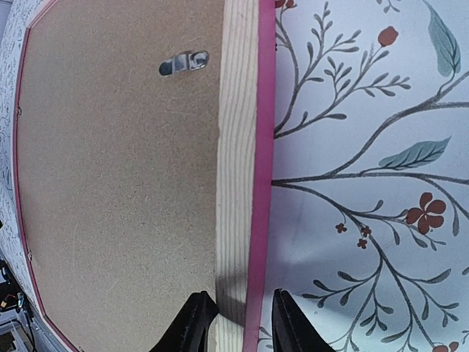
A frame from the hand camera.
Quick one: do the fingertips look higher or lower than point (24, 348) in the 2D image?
higher
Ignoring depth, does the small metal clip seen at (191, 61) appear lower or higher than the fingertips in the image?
higher
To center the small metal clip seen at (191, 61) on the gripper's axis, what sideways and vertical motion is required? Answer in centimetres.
left by 2.1 and up by 8.9
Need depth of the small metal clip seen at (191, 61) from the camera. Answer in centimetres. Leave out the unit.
10.3
